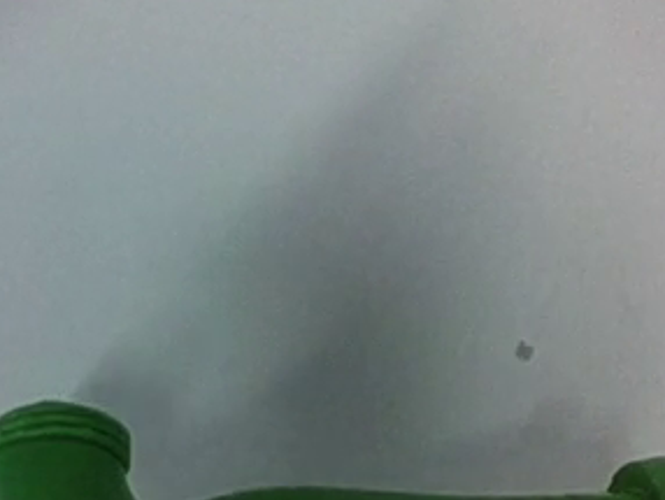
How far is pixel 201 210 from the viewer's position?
0.161 metres

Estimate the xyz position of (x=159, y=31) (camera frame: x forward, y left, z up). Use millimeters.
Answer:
(180, 39, 52)

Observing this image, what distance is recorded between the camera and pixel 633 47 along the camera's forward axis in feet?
0.687

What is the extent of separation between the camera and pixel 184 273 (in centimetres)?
15.4

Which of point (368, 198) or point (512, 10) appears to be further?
point (512, 10)

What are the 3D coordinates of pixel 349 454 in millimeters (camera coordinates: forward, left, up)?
(145, -3, -38)

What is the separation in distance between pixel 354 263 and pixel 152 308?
4.1cm

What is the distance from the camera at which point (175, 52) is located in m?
0.178

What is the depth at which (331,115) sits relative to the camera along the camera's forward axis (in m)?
0.178

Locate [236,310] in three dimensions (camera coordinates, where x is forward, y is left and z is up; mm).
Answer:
(153, 19, -12)

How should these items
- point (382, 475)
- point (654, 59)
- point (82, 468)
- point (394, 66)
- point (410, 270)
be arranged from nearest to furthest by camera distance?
1. point (82, 468)
2. point (382, 475)
3. point (410, 270)
4. point (394, 66)
5. point (654, 59)

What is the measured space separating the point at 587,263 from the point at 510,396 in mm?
38

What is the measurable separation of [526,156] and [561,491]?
77mm

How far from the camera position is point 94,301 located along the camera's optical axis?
0.148 m

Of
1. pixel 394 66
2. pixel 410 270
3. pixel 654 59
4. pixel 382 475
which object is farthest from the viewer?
pixel 654 59

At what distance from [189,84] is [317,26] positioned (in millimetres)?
36

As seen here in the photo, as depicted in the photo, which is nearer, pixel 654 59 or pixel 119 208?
pixel 119 208

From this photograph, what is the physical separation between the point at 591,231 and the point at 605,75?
0.163ft

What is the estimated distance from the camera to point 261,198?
6.50 inches

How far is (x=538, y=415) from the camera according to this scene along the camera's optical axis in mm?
155

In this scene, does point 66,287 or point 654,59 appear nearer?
point 66,287

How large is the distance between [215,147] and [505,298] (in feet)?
0.225

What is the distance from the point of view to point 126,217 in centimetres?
15.7
